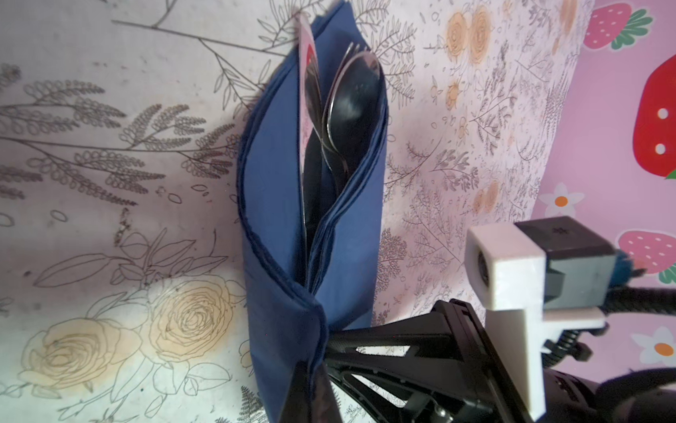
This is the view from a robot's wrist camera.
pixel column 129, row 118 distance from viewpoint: 8.5 cm
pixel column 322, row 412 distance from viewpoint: 6.7 cm
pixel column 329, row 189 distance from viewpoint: 15.2 cm
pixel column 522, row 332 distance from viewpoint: 13.1 cm
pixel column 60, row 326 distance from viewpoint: 8.2 cm
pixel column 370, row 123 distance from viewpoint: 15.2 cm
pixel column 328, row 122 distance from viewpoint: 13.6 cm
